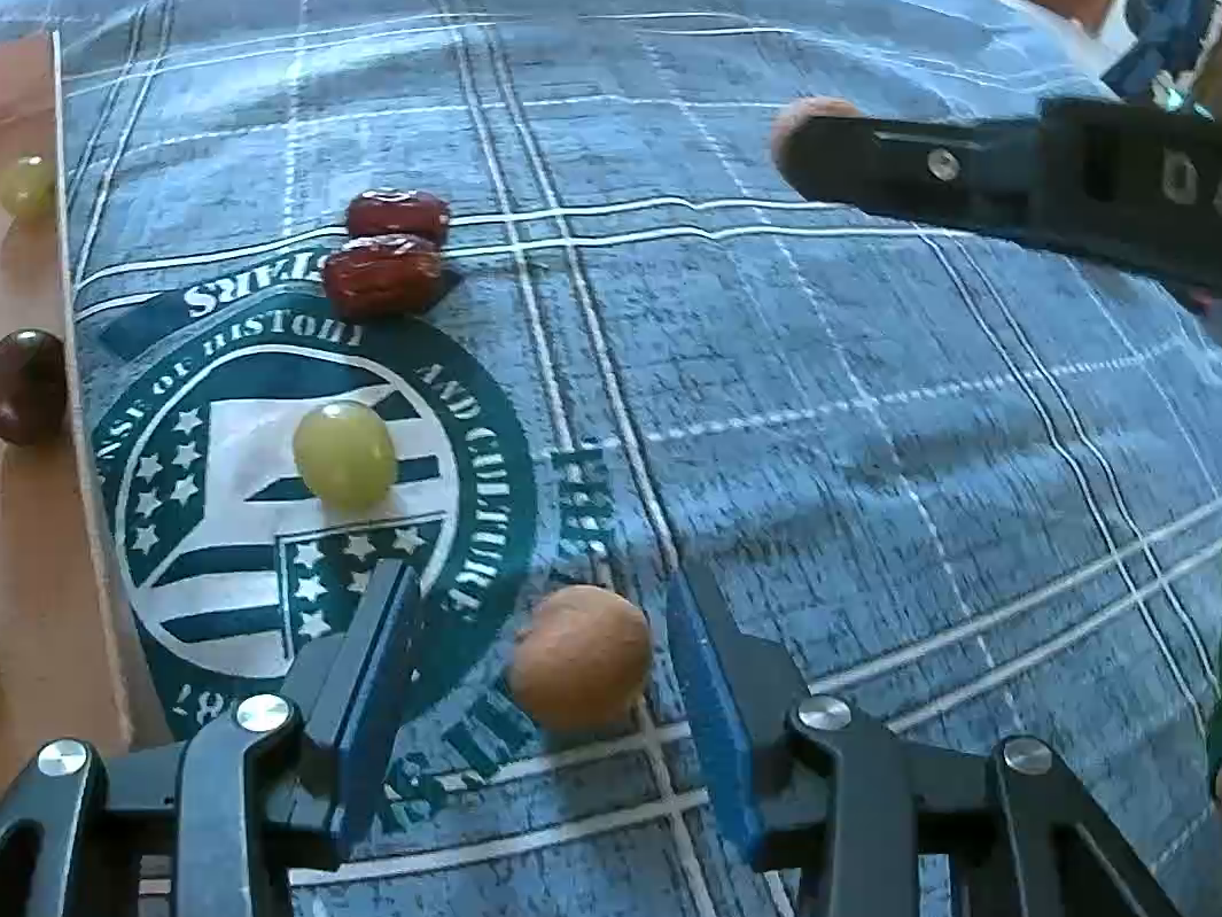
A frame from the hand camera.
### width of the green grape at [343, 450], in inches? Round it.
1 inch.

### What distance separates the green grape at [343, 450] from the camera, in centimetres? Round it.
14 centimetres.

